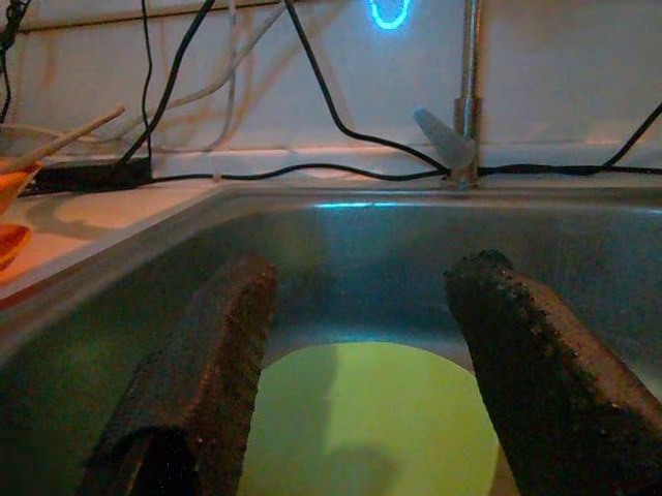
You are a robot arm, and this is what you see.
1. Is the surface at <301, 310> nearer than 90 cm to the camera or not?
Yes.
2. Camera distance of the surface at <63, 224>?
38.0 cm.
3. Find the depth of the surface at <348, 324>.
44.3 cm.
4. Which has the larger distance to the camera, the surface at <648, 161> or the surface at <523, 475>?
The surface at <648, 161>.
5. In this image, is the surface at <567, 273> over 59 cm away from the camera?
No.
6. depth of the surface at <152, 224>
36.6 cm.
